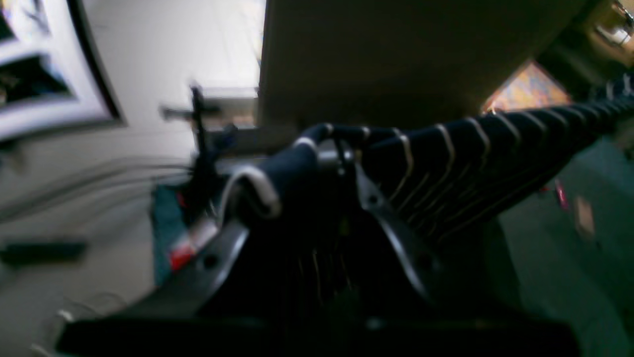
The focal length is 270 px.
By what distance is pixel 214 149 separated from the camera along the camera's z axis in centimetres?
47.7

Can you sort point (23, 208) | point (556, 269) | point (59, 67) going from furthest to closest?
point (556, 269) → point (23, 208) → point (59, 67)

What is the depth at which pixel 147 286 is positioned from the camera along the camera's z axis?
0.407 metres

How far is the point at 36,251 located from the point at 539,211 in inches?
39.92

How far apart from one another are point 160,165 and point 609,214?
113.3 centimetres

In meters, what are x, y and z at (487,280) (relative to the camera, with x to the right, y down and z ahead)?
(0.329, 0.198, 0.534)

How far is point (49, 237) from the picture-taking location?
407 millimetres

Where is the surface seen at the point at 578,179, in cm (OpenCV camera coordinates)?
(75.4, -0.5, 78.0)

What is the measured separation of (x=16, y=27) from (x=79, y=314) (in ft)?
1.174

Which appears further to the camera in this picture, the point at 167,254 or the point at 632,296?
the point at 632,296

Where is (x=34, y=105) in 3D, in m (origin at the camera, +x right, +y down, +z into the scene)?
(-0.319, -0.084, 0.291)

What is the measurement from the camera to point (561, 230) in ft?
2.152

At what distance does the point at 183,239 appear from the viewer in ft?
1.484

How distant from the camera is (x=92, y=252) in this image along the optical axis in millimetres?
413

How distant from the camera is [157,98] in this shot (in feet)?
1.993

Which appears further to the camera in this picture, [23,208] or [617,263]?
[617,263]

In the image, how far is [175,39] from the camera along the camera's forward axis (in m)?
0.733

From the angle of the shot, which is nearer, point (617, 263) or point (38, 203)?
point (38, 203)

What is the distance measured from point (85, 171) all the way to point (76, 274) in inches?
7.38

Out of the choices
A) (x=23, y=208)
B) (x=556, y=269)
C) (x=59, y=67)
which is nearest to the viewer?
(x=59, y=67)

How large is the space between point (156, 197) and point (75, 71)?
0.244 m

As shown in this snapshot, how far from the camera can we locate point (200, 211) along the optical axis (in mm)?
484

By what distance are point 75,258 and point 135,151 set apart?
211 millimetres
